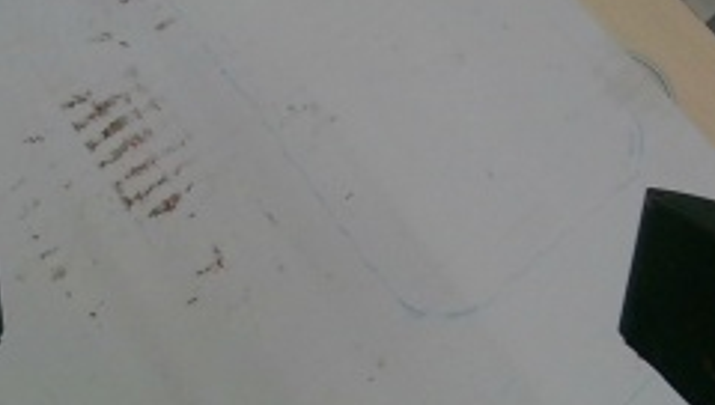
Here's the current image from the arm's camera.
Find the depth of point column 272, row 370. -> ~10.8 inches
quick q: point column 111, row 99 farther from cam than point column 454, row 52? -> no
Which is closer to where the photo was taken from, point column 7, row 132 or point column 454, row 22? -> point column 7, row 132
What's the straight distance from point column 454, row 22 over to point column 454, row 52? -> ~0.8 inches
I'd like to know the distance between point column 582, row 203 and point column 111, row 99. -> ~9.4 inches
